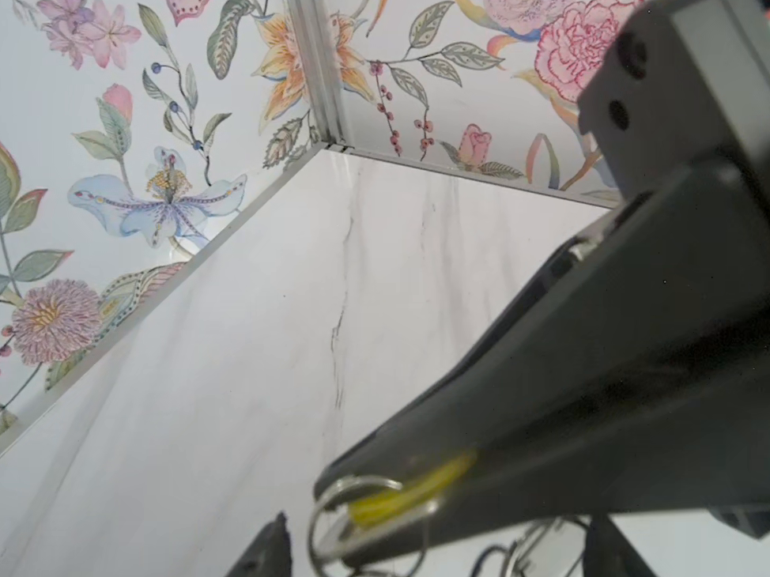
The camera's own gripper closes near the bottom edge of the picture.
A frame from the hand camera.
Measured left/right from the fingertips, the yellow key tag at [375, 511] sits 0.009 meters left.
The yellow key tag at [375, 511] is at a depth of 0.082 meters.
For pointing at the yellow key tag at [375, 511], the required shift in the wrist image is up.
